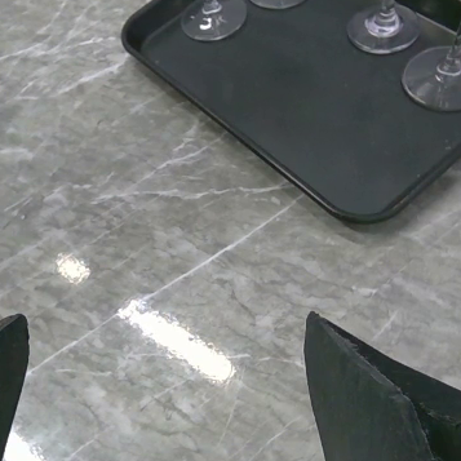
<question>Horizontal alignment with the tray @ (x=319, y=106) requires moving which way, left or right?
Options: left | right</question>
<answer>right</answer>
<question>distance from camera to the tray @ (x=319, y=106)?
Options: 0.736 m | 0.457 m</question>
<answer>0.457 m</answer>
